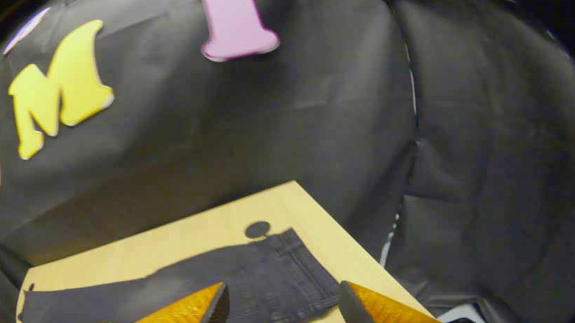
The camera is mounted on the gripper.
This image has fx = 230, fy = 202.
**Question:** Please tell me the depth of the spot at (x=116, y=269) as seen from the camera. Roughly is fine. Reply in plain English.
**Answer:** Roughly 31 centimetres from the viewpoint.

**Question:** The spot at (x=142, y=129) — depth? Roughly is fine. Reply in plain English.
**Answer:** Around 41 centimetres.

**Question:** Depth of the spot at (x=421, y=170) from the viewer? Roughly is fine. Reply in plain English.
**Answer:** The depth is 65 centimetres.

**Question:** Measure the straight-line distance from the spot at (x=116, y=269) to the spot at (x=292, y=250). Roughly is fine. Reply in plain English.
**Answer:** 37 centimetres or so.

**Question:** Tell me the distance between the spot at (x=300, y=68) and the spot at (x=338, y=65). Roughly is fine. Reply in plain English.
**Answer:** Best guess: 10 centimetres.

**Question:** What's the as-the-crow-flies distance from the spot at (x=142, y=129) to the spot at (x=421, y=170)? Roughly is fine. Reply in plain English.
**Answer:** The distance is about 81 centimetres.

